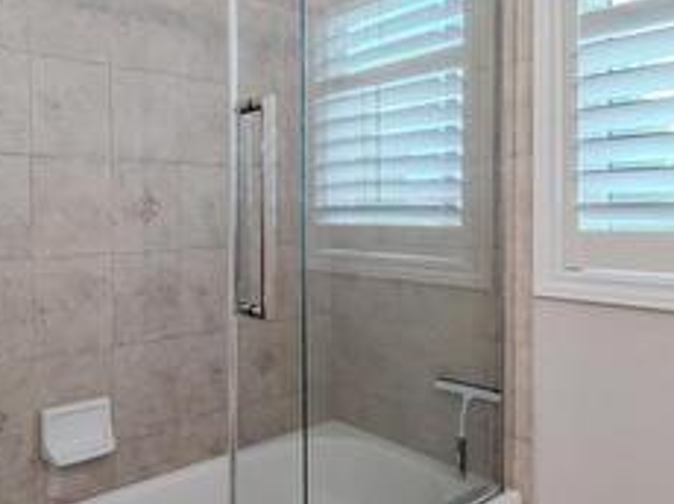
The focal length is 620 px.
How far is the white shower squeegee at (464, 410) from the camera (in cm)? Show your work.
Edge pixels: (438, 376), (465, 477)
Real span ≈ 28.2 cm
Span in pixels = sqrt((465 - 438)^2 + (477 - 376)^2) = 105 px
Distance = focal length * real span / span in pixels = 620 * 28.2 / 105 = 166.5 cm
